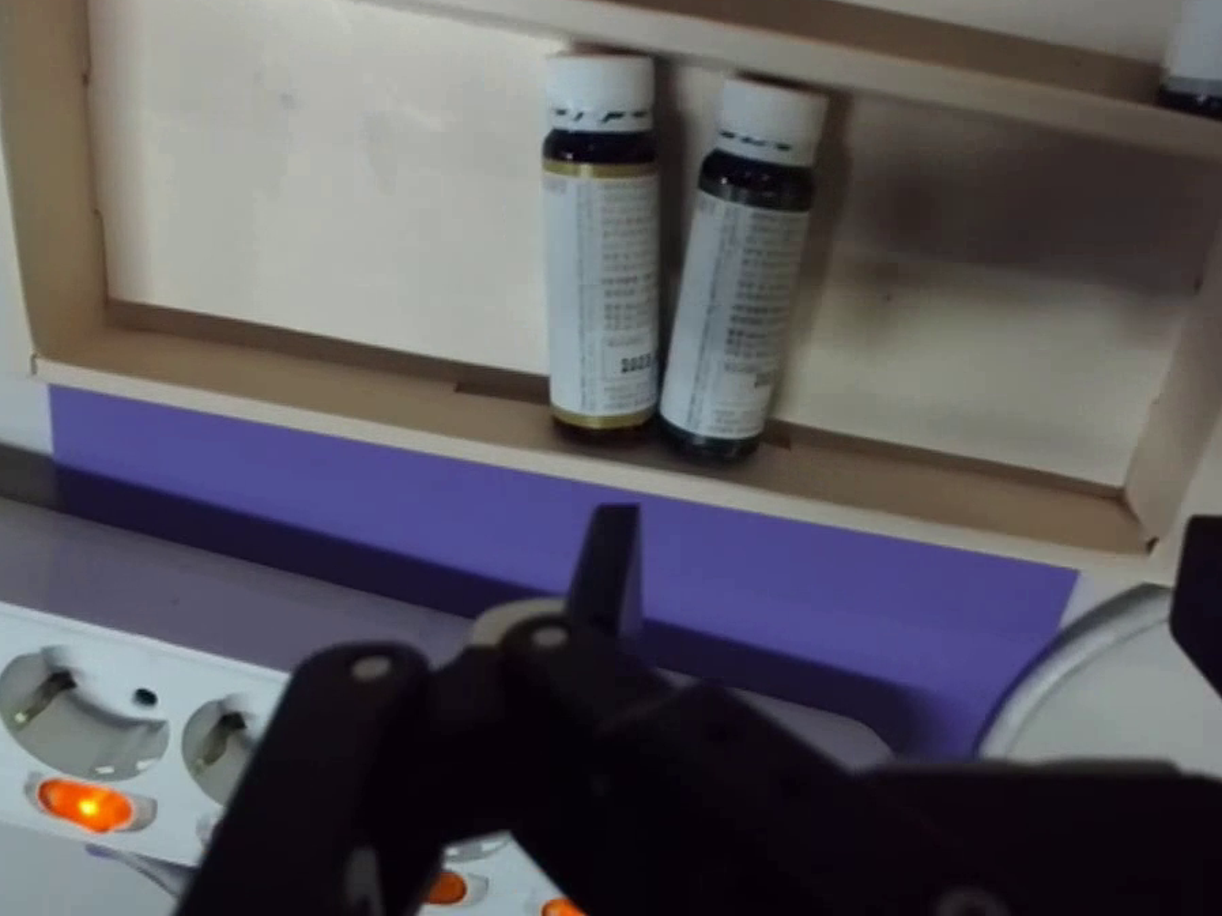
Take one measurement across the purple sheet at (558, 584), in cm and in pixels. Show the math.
True size ≈ 25.4 cm
Edges: (63, 495), (1022, 668)
Size in the image = √((1022 - 63)² + (668 - 495)²) = 974 px
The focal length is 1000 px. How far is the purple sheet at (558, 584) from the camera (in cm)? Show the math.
Depth = focal length · true size / size in the image = 1000 · 25.4 / 974 = 26.1 cm
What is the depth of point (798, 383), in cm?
23.5
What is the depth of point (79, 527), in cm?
25.2
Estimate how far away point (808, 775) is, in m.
0.086
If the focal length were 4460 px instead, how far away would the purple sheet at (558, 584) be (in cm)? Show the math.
Depth = focal length · true size / size in the image = 4460 · 25.4 / 974 = 116.3 cm
